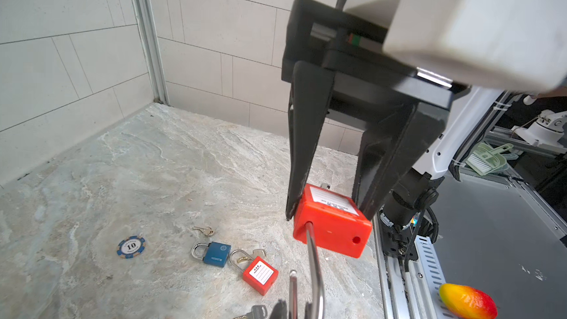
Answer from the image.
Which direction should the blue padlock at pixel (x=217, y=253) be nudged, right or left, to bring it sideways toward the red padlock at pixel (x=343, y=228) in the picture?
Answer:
Right.
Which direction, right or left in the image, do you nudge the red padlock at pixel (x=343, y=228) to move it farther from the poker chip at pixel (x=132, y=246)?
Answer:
Right.
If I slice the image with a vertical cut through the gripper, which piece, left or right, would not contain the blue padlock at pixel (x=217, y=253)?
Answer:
Right.
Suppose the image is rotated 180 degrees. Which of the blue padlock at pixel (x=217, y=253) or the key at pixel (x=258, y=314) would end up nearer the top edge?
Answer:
The key.
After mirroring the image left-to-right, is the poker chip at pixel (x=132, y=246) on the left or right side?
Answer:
Right.
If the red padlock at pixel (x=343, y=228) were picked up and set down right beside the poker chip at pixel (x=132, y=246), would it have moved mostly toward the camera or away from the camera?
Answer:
Away from the camera.
